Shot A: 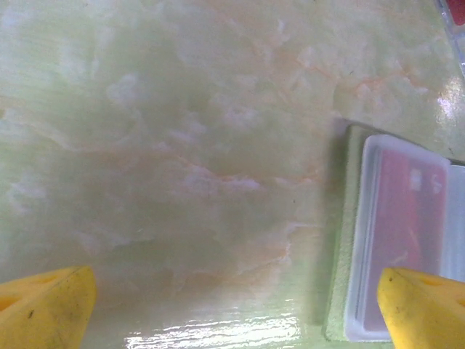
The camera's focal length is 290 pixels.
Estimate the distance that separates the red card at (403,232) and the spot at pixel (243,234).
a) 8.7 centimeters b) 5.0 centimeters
a
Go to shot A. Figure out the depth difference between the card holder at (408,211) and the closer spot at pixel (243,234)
2.0 centimeters.
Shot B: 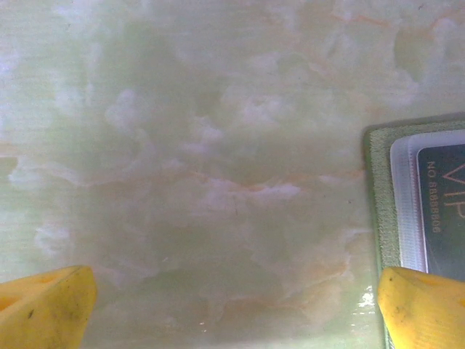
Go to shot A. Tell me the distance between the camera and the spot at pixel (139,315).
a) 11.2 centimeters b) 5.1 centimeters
a
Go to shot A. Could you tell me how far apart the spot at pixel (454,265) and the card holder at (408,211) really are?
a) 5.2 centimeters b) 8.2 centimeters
a
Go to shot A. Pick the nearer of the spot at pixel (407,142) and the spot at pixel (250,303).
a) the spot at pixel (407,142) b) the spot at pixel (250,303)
b
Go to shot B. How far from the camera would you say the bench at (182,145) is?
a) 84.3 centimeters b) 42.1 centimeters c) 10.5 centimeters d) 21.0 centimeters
c
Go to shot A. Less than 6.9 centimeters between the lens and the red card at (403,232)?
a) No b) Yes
a
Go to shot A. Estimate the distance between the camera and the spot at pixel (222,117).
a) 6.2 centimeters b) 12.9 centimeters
b
